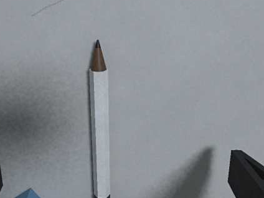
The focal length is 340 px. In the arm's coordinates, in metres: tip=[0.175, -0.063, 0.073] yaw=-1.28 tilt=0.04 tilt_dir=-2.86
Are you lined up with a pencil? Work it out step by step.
Pencil: pixel (100, 129)
Going straight down, the gripper lands at: (114, 146)
Error right in the image ≈ -0.006 m
Error up in the image ≈ 0.014 m
Image right, in the arm's axes = (cos(yaw), sin(yaw)) = (cos(-1.28), sin(-1.28)) = (0.287, -0.958)
Image up, in the arm's axes = (-sin(yaw), cos(yaw)) = (0.958, 0.287)
Move = error right × image right + error up × image up = -0.006 × (0.287, -0.958) + 0.014 × (0.958, 0.287) = (0.012, 0.010) m
Goal = tip + move = (0.175, -0.063) + (0.012, 0.010) = (0.187, -0.053) m
Length of the move = √(0.012² + 0.010²) = 0.016 m
Lined up (within 0.02 m)? 0.016 < 0.02, so yes
